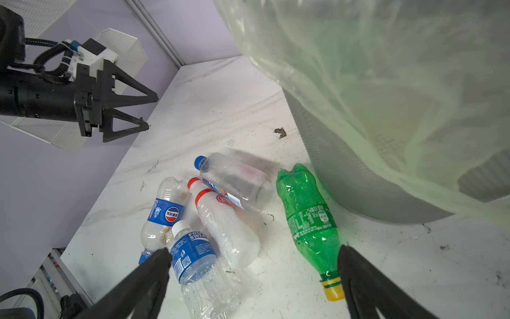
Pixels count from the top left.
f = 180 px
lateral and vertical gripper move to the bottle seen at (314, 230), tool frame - 7.6 cm right, 8.9 cm down
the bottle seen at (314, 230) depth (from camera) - 22.1 cm
